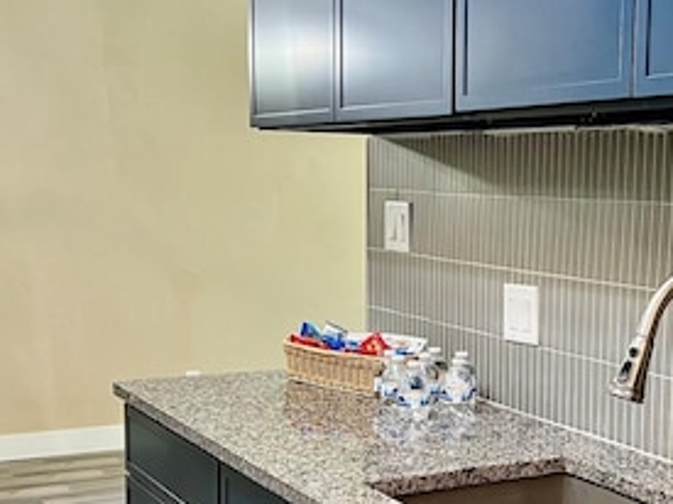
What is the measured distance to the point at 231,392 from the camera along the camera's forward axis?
271cm

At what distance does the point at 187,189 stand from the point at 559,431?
13.4ft

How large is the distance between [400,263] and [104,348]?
3.32 metres

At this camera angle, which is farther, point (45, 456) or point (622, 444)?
point (45, 456)

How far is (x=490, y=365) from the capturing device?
2.54 metres

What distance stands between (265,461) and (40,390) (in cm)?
401

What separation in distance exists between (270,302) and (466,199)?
379 cm

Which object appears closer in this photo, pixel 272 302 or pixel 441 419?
pixel 441 419

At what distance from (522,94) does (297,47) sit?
921 mm

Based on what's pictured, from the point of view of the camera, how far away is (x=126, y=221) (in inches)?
235

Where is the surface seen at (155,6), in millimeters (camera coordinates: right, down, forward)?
(-884, -1211, 5980)

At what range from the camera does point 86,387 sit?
5917 millimetres

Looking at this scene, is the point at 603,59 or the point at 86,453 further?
the point at 86,453

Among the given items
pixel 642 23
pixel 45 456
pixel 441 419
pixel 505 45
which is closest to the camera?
pixel 642 23

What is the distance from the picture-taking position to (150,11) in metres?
5.97

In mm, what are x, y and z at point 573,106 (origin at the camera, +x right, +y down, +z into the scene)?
(367, -225, 1777)

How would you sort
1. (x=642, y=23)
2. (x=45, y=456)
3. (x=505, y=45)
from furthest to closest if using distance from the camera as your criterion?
(x=45, y=456) → (x=505, y=45) → (x=642, y=23)

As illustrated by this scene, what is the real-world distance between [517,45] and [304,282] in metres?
4.59

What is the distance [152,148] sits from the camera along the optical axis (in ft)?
19.7

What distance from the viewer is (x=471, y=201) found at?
262 cm

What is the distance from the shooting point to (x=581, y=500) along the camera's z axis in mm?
2017

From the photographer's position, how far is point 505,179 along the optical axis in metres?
2.50

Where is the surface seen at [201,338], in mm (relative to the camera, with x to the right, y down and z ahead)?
(-699, 461, 6167)
